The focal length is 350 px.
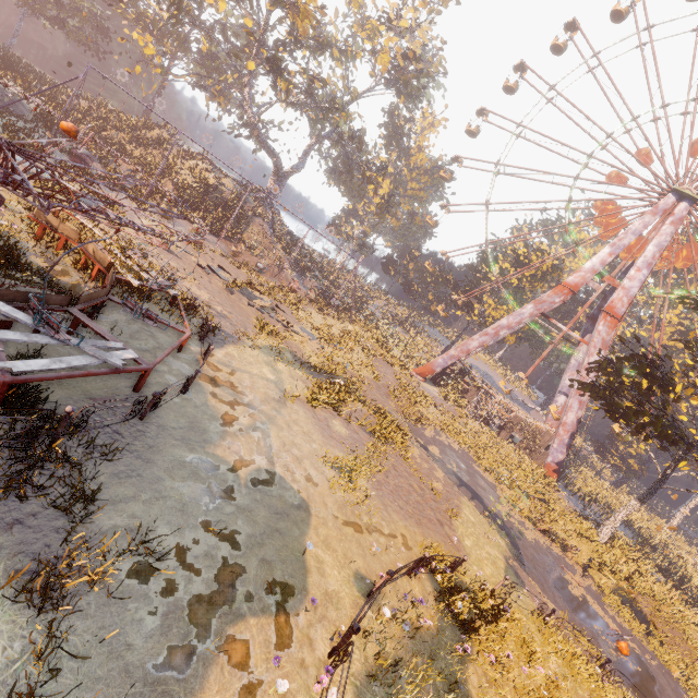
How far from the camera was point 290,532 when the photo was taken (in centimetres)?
881

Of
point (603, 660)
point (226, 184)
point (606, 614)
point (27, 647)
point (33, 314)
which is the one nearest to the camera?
point (27, 647)

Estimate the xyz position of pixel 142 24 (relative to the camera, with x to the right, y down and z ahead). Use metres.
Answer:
(-26.44, -41.52, 44.66)

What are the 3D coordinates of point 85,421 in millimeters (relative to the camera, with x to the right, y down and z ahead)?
(-5533, 1524, 7332)

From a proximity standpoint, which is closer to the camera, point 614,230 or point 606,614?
point 606,614

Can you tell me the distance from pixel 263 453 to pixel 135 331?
6.18 meters

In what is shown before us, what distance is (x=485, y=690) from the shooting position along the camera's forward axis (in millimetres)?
8656

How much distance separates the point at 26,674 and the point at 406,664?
22.1 feet

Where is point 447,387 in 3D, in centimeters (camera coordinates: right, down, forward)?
(1011, 397, 3575)

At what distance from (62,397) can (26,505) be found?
2.97m

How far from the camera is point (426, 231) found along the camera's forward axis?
70.3 metres

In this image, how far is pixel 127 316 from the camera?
12.2m

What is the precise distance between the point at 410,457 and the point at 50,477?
46.5 feet

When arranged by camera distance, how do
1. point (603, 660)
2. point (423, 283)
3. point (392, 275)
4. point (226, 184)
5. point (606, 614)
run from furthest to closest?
1. point (392, 275)
2. point (423, 283)
3. point (226, 184)
4. point (606, 614)
5. point (603, 660)

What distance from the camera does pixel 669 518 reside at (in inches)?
2282

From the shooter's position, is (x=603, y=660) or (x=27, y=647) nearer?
(x=27, y=647)

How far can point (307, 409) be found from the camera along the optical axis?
1475 cm

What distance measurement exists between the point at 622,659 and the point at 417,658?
43.8 feet

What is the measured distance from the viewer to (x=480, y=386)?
36875mm

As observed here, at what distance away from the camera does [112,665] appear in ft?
16.0

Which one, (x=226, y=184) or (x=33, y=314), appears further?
(x=226, y=184)

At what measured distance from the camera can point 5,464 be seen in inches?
244

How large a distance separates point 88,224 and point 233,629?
16.0 meters
